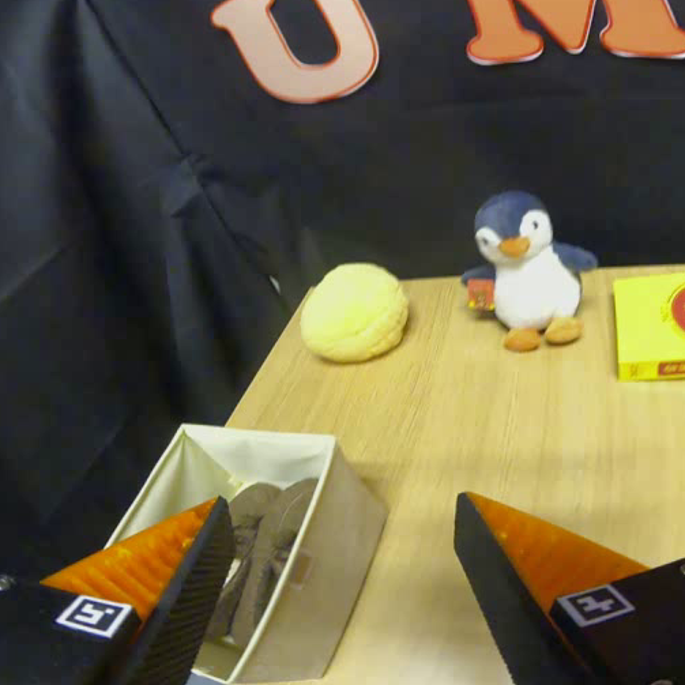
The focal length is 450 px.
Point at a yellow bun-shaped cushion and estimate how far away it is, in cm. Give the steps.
Position in the image: (354, 312)
Opposite edges: (298, 313), (407, 313)
Apparent span = 407 - 298 = 109 px
Actual span ~ 16.2 cm
Depth = focal length * actual span / apparent span = 450 * 16.2 / 109 = 66.9 cm
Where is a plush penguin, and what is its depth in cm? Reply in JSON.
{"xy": [529, 273], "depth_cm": 54.0}
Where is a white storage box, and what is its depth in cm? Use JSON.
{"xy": [324, 526], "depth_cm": 32.8}
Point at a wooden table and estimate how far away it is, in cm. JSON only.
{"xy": [648, 470], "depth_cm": 36.5}
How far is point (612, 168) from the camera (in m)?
0.580
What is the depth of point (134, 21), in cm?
68.6
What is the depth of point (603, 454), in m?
0.406
